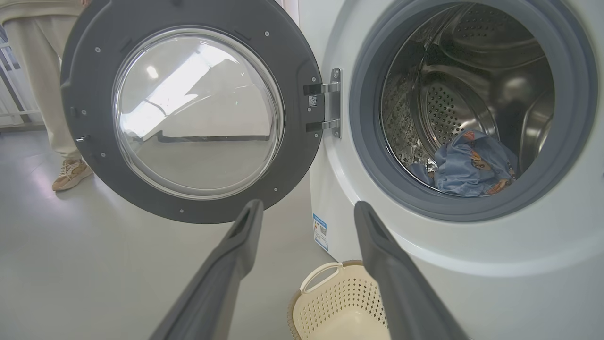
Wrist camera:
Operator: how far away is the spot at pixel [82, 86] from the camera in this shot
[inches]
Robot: 14.7 inches
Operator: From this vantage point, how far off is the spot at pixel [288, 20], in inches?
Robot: 16.1 inches
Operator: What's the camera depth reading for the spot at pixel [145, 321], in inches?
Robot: 22.6 inches
